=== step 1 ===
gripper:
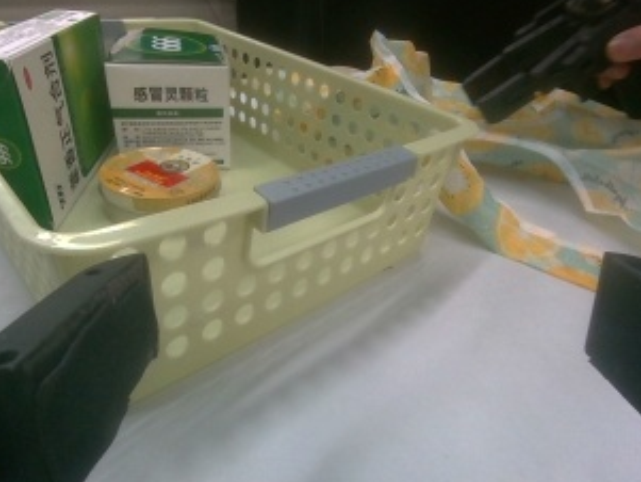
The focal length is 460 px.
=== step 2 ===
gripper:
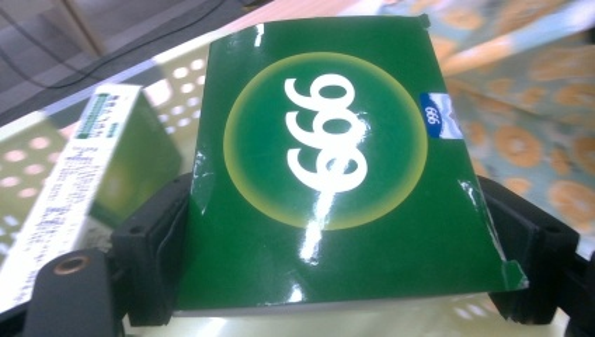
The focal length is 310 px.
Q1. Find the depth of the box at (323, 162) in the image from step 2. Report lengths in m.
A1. 0.071

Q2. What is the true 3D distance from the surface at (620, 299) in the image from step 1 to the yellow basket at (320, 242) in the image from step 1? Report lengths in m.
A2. 0.128

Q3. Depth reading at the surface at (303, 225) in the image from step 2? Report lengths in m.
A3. 0.065

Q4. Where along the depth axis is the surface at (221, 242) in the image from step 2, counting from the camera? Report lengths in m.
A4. 0.065

